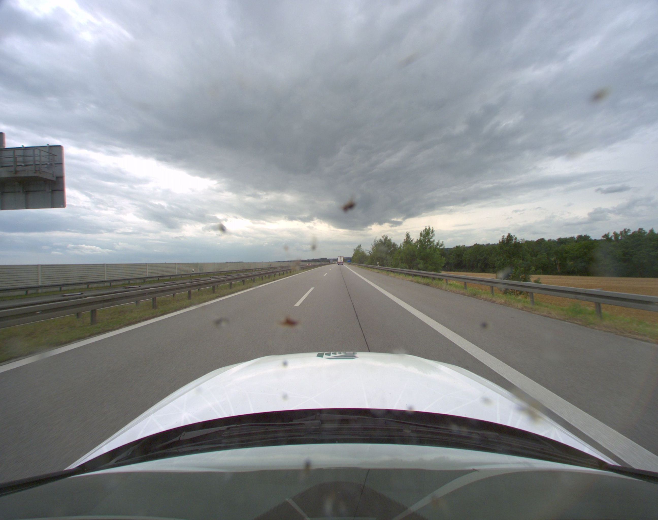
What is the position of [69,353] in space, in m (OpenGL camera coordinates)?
(-4.49, -1.60, -4.20)

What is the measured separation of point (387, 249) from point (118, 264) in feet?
123

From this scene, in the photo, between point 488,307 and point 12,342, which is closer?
point 12,342

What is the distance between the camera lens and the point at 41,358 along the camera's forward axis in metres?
3.99

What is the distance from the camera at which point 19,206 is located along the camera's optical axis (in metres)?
14.3

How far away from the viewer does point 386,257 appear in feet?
148

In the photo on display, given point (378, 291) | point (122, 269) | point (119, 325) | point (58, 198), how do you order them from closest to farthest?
point (119, 325) → point (378, 291) → point (58, 198) → point (122, 269)

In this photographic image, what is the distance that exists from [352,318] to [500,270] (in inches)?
673

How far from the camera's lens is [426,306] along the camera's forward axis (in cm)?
797

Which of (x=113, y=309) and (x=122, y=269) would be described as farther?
(x=122, y=269)

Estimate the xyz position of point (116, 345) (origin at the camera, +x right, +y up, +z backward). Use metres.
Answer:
(-4.05, -1.60, -4.59)

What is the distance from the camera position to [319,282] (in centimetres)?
1784

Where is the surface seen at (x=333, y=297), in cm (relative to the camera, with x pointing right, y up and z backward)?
(0, -159, -1020)

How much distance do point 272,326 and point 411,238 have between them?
46235 millimetres

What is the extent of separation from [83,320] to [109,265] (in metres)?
23.0

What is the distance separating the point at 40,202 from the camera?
14.2 meters

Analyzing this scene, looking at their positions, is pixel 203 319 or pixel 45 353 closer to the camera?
pixel 45 353

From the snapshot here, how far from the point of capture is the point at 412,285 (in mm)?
14597

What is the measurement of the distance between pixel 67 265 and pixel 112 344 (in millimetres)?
23507

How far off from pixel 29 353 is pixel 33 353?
55 mm

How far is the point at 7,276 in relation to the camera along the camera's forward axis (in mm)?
16621

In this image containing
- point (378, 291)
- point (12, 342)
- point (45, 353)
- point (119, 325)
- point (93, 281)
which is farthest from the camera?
point (93, 281)

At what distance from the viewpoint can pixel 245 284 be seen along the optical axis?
16.5 m
